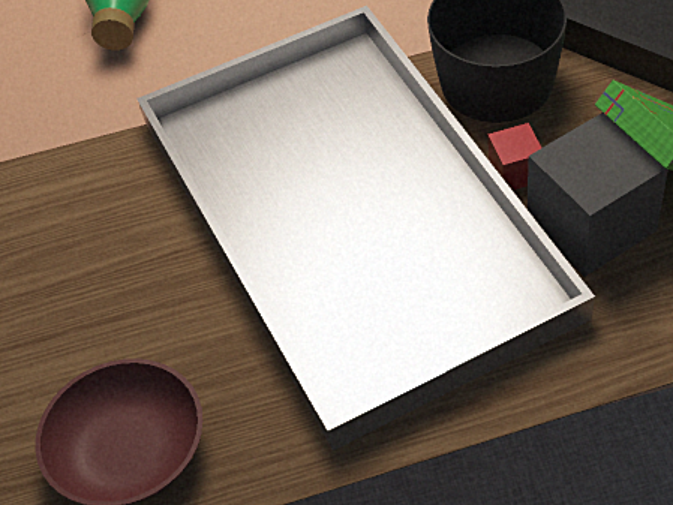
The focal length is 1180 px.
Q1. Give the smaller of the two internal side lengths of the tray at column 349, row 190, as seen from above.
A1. Roughly 174 mm.

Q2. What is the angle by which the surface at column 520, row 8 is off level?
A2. Roughly 84 deg.

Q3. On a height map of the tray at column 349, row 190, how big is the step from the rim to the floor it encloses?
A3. Roughly 20 mm.

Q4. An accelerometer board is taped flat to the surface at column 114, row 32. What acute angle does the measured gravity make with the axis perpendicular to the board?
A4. Roughly 90 deg.

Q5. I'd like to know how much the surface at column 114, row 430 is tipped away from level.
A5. Roughly 0 deg.

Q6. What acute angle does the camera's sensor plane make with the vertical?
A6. Roughly 52 deg.

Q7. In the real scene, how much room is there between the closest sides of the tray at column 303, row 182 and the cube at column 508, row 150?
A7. Roughly 5 mm.

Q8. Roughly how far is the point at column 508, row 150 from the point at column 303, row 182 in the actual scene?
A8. Roughly 144 mm.

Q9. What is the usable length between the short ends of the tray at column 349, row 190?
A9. Roughly 299 mm.

